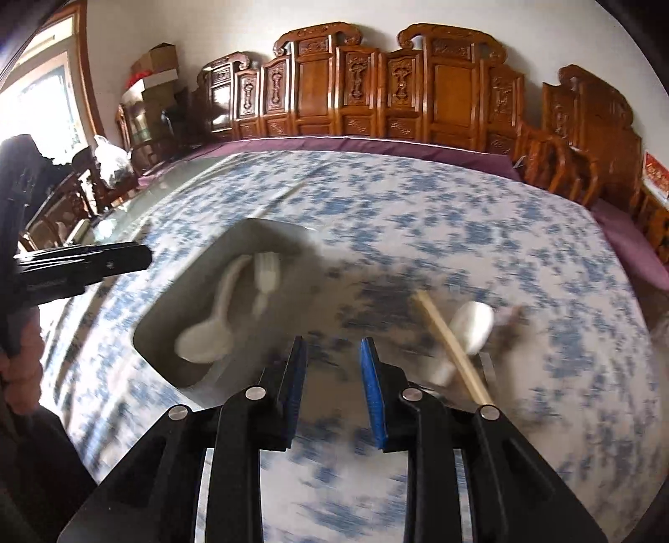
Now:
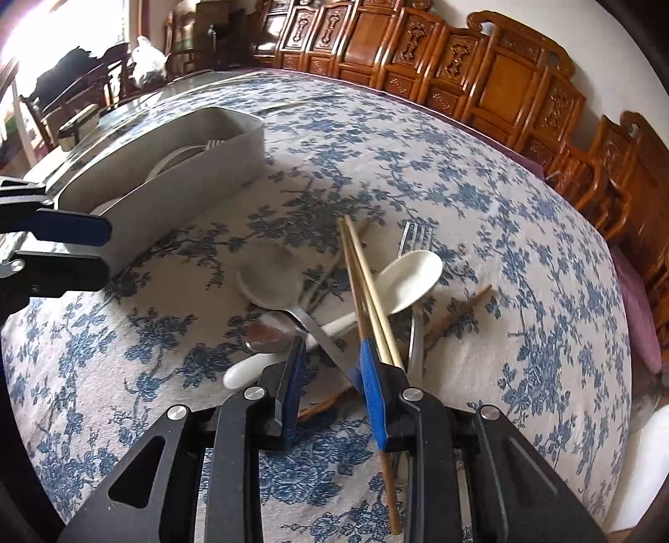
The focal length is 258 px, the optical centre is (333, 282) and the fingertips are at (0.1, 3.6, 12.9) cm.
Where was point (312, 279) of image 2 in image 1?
[407, 350]
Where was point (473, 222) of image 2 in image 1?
[487, 257]
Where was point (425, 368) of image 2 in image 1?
[499, 382]
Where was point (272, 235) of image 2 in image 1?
[363, 328]
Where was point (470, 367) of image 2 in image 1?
[524, 367]
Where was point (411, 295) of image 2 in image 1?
[475, 337]
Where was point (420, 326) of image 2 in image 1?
[487, 355]
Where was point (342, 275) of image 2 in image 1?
[425, 340]
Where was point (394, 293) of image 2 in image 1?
[463, 339]
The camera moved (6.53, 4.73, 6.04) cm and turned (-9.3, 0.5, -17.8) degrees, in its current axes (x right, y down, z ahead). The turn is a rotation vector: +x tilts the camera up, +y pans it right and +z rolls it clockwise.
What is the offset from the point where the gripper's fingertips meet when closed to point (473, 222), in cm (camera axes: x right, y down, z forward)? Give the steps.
In image 1: (487, 257)
Lens distortion: too large to triangulate
Estimated depth ~ 23.8 cm
Right of the camera ~ 14.8 cm
Down from the camera ~ -6.3 cm
Offset = (right, down, depth) - fingertips = (14.8, -6.3, 23.8) - (0.1, 3.6, 12.9) = (14.7, -9.9, 10.9) cm
Would closing now pinch that exact spot? no
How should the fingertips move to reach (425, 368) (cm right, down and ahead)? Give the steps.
In image 1: (499, 382)
Lens distortion: too large to triangulate
Estimated depth ~ 14.5 cm
Right of the camera ~ 5.6 cm
Down from the camera ~ 5.3 cm
Offset = (right, down, depth) - fingertips = (5.6, 5.3, 14.5) - (0.1, 3.6, 12.9) = (5.5, 1.7, 1.6) cm
Would closing now pinch that exact spot? no
